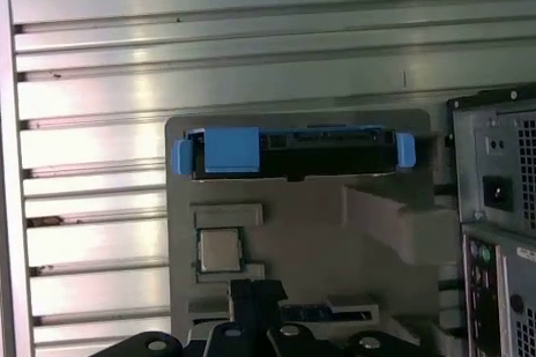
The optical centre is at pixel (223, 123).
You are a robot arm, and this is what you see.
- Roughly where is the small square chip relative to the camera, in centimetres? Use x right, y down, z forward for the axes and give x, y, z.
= (-0.5, 9.7, 35.8)
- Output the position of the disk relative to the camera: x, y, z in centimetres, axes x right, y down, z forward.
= (3.5, 1.3, 22.4)
